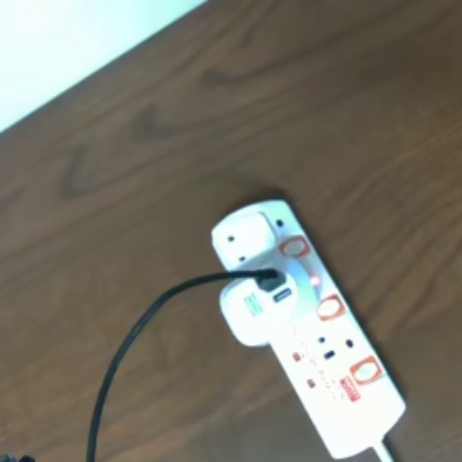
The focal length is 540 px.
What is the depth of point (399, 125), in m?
0.452
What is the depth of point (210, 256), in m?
0.459
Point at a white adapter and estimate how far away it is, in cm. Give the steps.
Position in the image: (289, 314)
Opposite edges: (229, 215), (367, 448)
Size in pixels = sqrt((367 - 229)^2 + (448 - 215)^2) = 271 px
Actual size: about 20.7 cm
Depth = focal length * actual size / size in pixels = 540 * 20.7 / 271 = 41.2 cm
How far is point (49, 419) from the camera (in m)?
0.465
